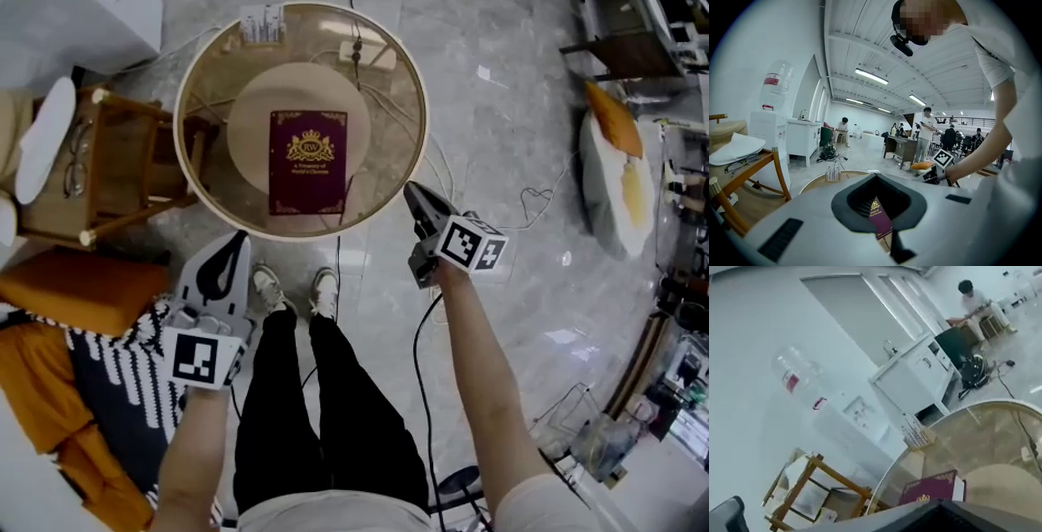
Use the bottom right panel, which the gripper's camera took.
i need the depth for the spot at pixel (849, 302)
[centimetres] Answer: Estimated at 277.3 centimetres.
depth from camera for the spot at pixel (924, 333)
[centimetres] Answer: The camera is 219.7 centimetres from the spot at pixel (924, 333).
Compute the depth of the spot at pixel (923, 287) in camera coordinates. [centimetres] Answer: Around 486.4 centimetres.
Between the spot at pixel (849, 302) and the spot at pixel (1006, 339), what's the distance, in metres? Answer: It comes to 2.726 metres.
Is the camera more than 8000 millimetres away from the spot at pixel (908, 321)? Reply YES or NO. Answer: NO.
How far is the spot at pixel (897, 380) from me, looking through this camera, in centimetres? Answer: Its depth is about 176.0 centimetres.
